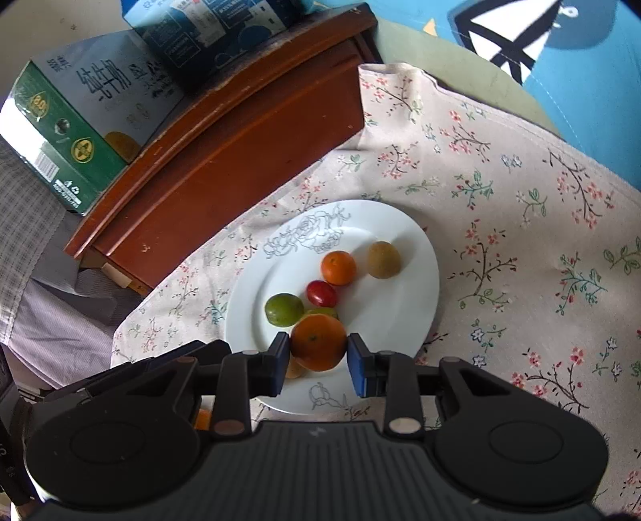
The camera is separated from pixel (226, 190) by 349 mm.
The z-distance from the camera to pixel (517, 425) is 49 mm.
Measured in 3D, the distance from pixel (232, 99) to pixel (226, 190) is 120 mm.
